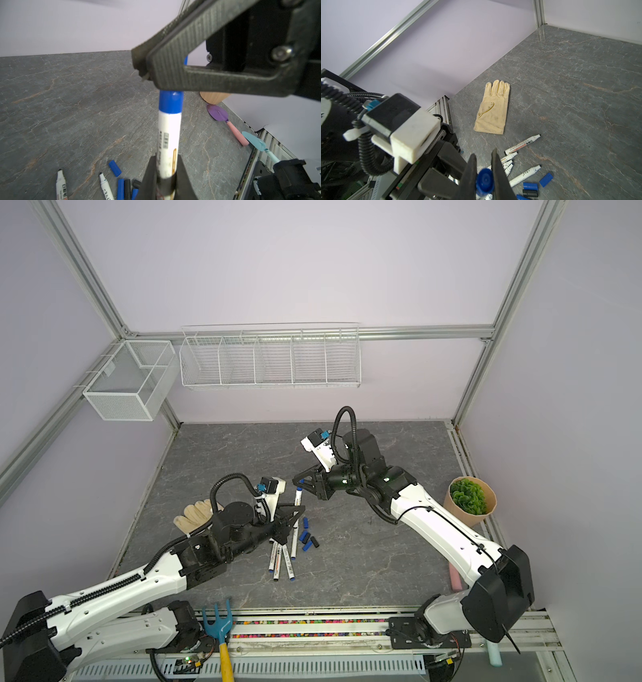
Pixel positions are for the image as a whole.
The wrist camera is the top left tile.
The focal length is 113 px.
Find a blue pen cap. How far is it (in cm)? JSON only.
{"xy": [171, 102], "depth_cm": 5.6}
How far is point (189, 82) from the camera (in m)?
0.05
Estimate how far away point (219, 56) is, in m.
0.08
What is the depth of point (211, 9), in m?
0.04
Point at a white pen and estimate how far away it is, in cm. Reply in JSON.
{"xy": [169, 135], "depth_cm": 6.0}
